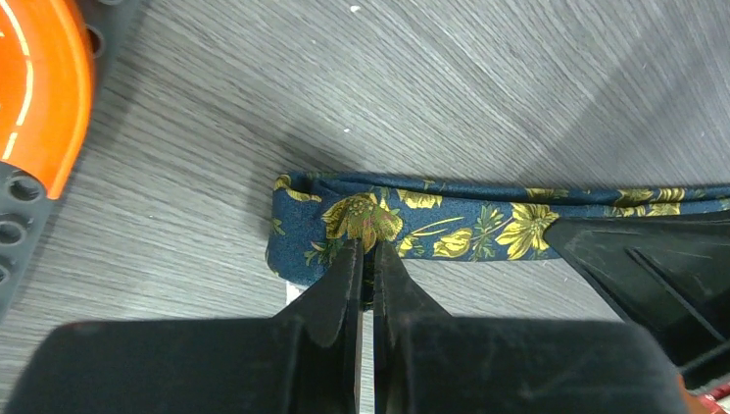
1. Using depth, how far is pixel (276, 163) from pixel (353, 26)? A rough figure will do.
About 6 cm
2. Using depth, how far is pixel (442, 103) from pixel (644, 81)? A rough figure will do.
About 13 cm
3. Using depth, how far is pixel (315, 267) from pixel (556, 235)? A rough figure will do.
About 12 cm
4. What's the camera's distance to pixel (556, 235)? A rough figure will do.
About 20 cm
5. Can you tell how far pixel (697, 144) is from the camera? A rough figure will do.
About 28 cm
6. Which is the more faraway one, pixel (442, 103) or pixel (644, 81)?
Pixel (644, 81)
